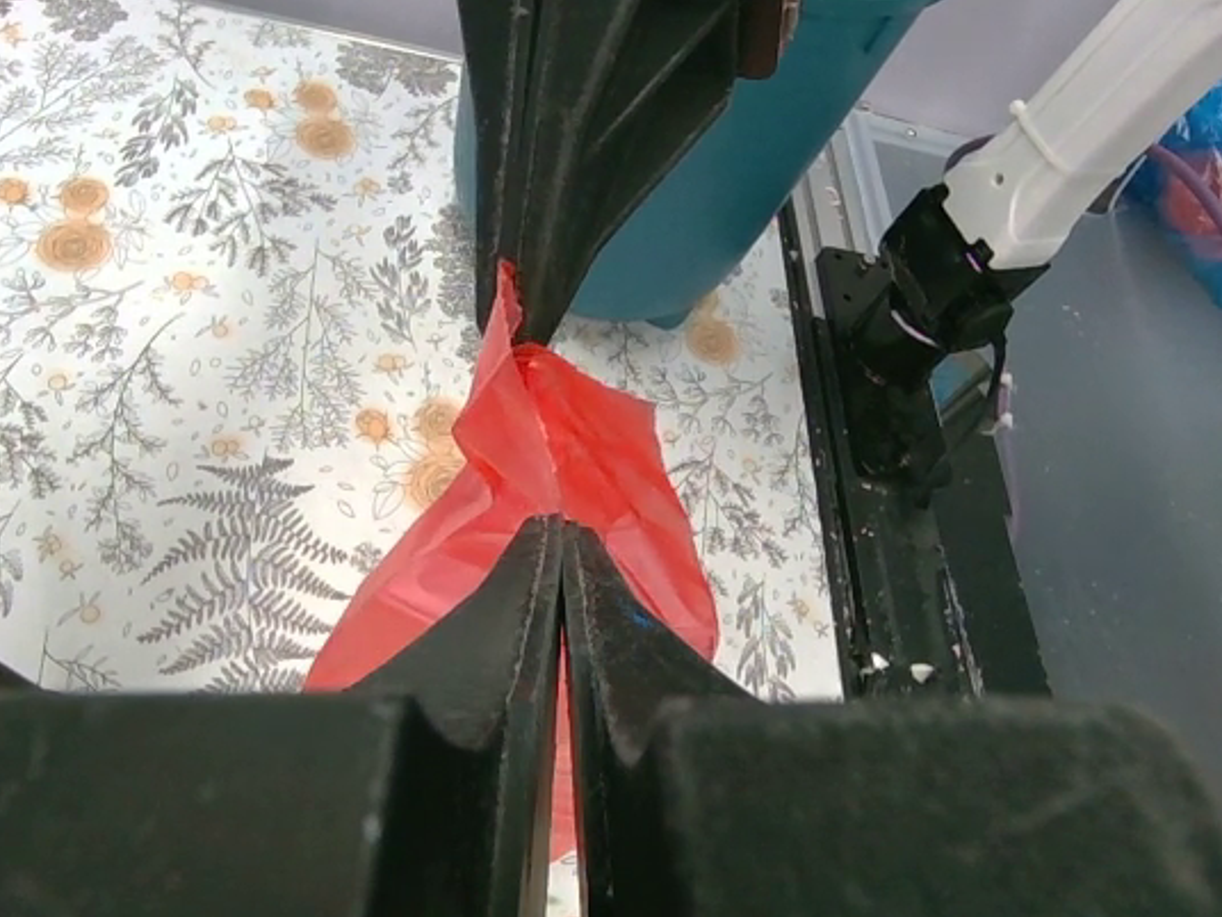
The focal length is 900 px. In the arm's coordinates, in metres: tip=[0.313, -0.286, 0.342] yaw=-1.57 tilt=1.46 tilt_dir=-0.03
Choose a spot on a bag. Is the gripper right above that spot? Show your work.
Bag: at (555, 443)
Going straight down, the gripper lands at: (402, 844)
Offset right in the picture ~ 0.002 m
Offset up in the picture ~ 0.028 m
Picture right, in the arm's axes = (cos(yaw), sin(yaw)) = (cos(-1.57), sin(-1.57)) = (0.001, -1.000)
Picture up, in the arm's axes = (-sin(yaw), cos(yaw)) = (1.000, 0.001)
Move = offset right * picture right + offset up * picture up = 0.002 * (0.001, -1.000) + 0.028 * (1.000, 0.001) = (0.028, -0.002) m
New position = tip + move = (0.313, -0.286) + (0.028, -0.002) = (0.341, -0.288) m
Distance to move = sqrt(0.028**2 + (-0.002)**2) = 0.028 m
Lined up (within 0.02 m)? 0.028 >= 0.02, so no
